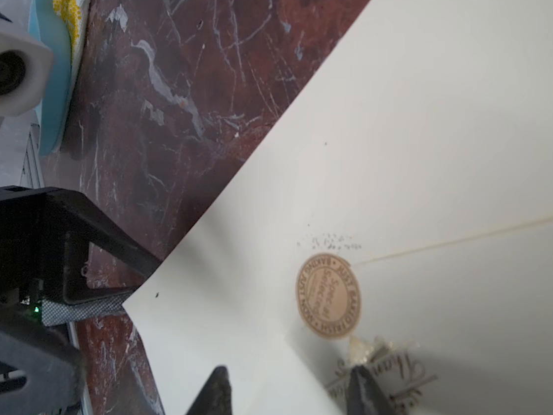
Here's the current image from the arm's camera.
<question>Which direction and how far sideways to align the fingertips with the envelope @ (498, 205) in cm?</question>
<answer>Maybe 4.7 cm to the right.</answer>
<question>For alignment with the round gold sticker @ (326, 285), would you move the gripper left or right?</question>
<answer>Right, I think.</answer>
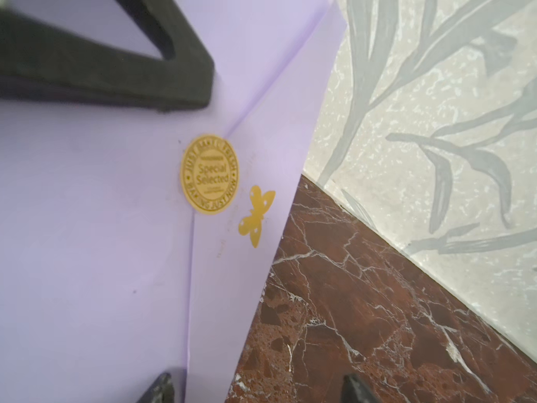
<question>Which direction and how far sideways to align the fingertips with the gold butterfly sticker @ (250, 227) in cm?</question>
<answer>Maybe 0.3 cm to the left.</answer>
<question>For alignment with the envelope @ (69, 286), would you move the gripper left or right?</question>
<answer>Left, I think.</answer>
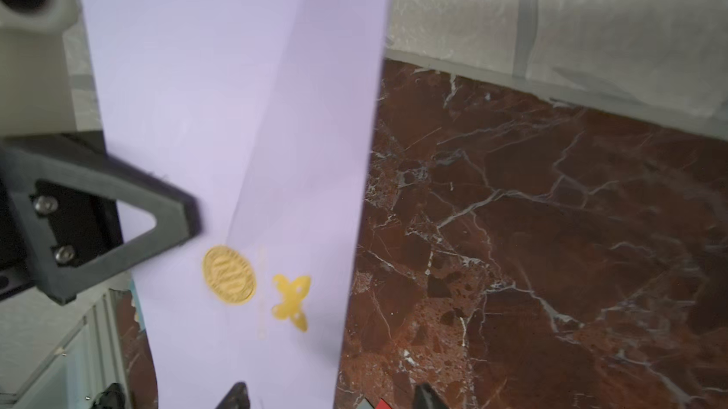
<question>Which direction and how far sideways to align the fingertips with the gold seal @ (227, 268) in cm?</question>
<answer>Maybe 4.2 cm to the left.</answer>
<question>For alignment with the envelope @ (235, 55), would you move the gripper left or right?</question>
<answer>Left, I think.</answer>
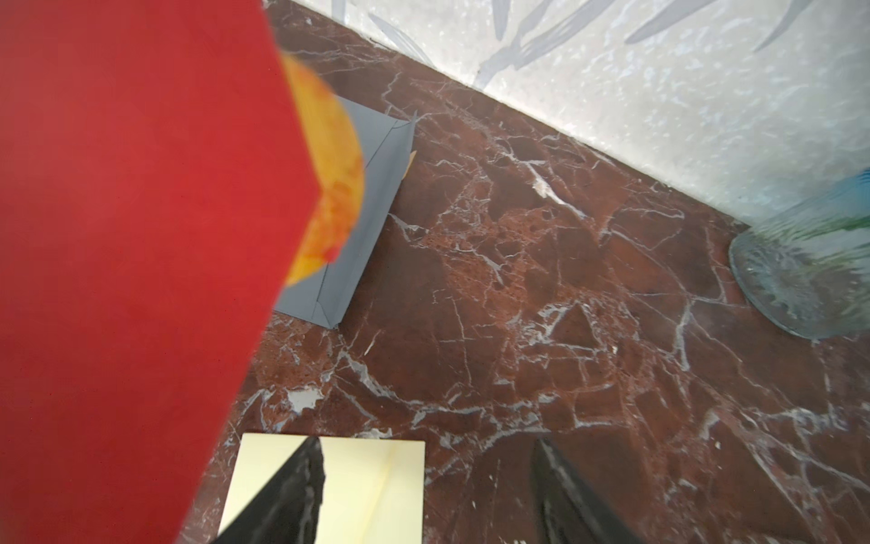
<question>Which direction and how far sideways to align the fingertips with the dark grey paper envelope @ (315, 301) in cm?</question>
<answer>Maybe 8.2 cm to the left.</answer>
